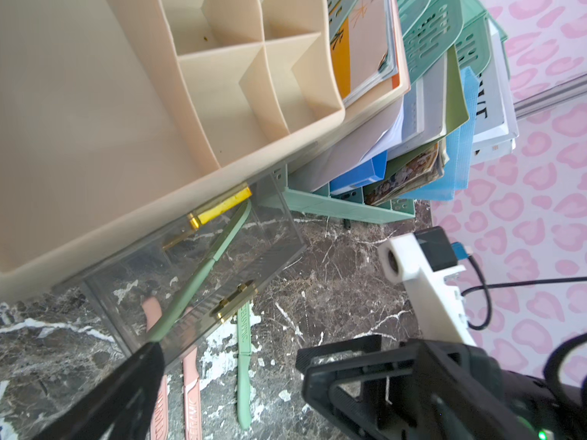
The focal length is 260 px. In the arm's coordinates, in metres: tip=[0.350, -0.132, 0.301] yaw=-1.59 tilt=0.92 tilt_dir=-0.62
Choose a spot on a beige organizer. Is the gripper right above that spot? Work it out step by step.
Beige organizer: at (116, 98)
Where the gripper would land: (150, 303)
Gap right in the picture: about -0.064 m
Gap up in the picture: about 0.108 m
Picture right, in the arm's axes = (cos(yaw), sin(yaw)) = (cos(-1.59), sin(-1.59)) = (-0.019, -1.000)
Picture up, in the arm's axes = (-sin(yaw), cos(yaw)) = (1.000, -0.019)
Move = gap right * picture right + gap up * picture up = -0.064 * (-0.019, -1.000) + 0.108 * (1.000, -0.019) = (0.109, 0.062) m
New position = tip + move = (0.350, -0.132) + (0.109, 0.062) = (0.459, -0.070) m
Distance to move = sqrt(0.109^2 + 0.062^2) = 0.125 m
Lined up (within 0.02 m)? 0.125 >= 0.02, so no
